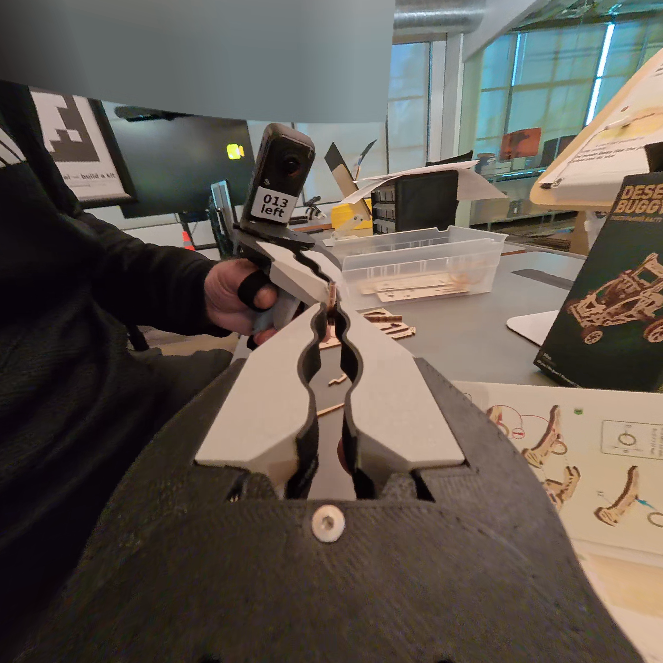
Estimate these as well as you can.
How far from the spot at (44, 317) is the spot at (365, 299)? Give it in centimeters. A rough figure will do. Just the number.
41

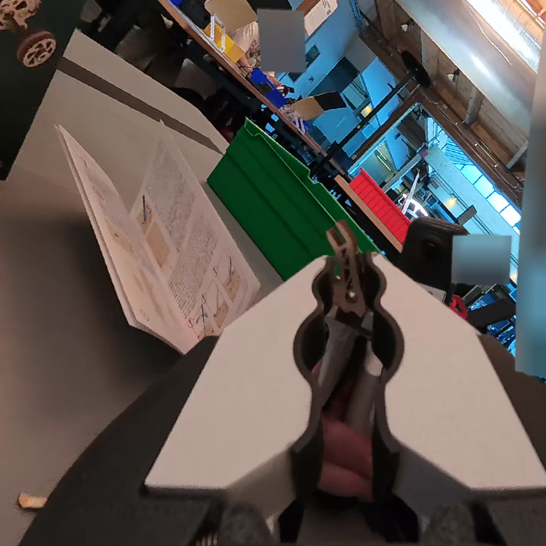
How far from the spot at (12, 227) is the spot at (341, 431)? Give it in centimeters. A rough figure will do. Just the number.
22

